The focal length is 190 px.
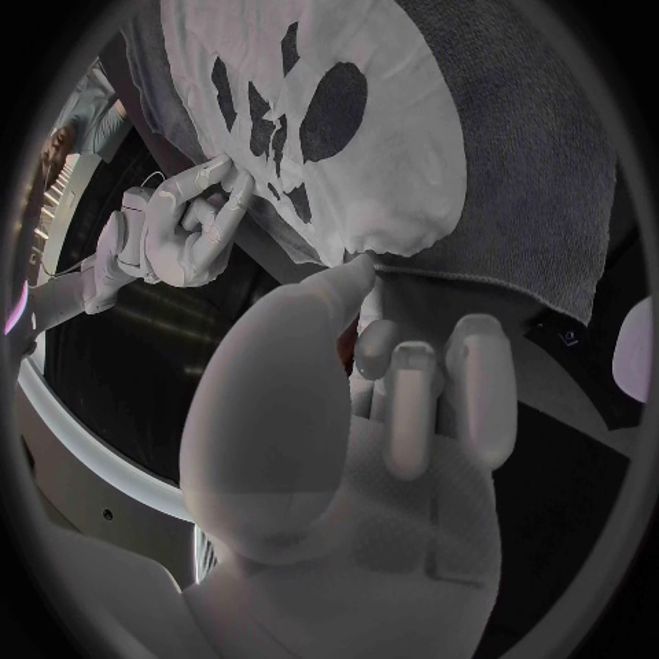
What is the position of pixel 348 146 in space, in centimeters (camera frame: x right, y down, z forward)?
(0.9, -7.5, 7.6)

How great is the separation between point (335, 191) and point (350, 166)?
0.025m

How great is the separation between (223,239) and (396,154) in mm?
174

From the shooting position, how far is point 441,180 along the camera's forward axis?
0.062m

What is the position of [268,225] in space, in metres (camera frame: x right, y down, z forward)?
(-0.084, -0.114, 0.228)

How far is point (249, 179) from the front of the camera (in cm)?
14.7

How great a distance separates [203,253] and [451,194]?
21.9 cm

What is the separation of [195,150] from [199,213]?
0.066 meters

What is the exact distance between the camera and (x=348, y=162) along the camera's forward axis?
0.085 m

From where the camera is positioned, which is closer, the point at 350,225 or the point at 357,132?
the point at 357,132

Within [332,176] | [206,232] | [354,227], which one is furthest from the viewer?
[206,232]

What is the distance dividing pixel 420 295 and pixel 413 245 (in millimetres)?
55

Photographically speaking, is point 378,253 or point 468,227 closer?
point 468,227

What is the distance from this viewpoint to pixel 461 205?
64 millimetres

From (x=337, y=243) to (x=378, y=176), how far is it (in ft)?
0.266

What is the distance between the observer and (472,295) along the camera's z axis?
0.108m

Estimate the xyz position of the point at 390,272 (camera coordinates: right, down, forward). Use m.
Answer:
(0.051, -0.041, 0.153)

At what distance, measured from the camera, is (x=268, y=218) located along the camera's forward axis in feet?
0.677

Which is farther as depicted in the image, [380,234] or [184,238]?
[184,238]

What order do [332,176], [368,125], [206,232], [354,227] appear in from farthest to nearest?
[206,232]
[354,227]
[332,176]
[368,125]

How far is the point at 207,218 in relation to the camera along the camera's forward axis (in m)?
0.174

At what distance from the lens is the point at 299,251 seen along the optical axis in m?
0.245

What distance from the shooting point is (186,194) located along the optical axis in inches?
5.57
